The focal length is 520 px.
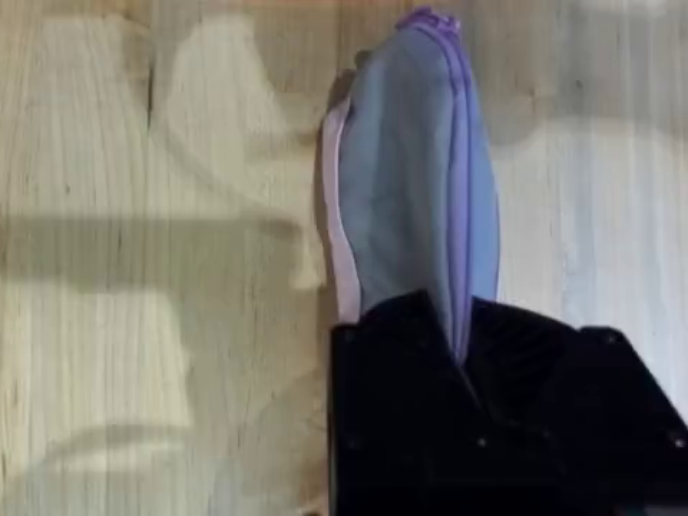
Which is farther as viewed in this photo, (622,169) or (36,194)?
(622,169)

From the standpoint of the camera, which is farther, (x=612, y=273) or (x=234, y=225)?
(x=612, y=273)

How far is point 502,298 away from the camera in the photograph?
0.29 metres

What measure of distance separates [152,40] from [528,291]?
0.23 m

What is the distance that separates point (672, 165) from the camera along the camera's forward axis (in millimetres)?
339

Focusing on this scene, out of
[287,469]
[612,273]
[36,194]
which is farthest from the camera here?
[612,273]

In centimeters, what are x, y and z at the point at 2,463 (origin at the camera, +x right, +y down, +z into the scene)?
(-14.4, 8.7, 21.2)

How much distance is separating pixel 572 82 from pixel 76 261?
0.29 m

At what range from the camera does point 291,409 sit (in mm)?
252

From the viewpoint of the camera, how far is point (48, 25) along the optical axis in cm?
22.9

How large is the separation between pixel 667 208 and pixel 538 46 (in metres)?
0.13

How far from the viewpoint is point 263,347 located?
0.820ft

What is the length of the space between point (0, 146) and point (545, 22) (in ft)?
0.98

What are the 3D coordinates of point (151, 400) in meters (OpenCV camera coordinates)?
(-0.088, 0.065, 0.232)

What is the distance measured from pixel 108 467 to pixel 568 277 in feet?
0.86

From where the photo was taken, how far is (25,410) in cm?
21.6

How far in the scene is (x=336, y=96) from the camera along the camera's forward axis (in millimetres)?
270

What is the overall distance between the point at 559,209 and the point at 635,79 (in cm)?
10.3

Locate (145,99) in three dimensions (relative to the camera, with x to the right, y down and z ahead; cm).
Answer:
(-9.3, -7.4, 24.1)

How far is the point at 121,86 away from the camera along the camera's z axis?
23.7 centimetres

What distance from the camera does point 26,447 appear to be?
0.707 ft

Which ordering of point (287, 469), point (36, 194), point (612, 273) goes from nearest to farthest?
point (36, 194) → point (287, 469) → point (612, 273)
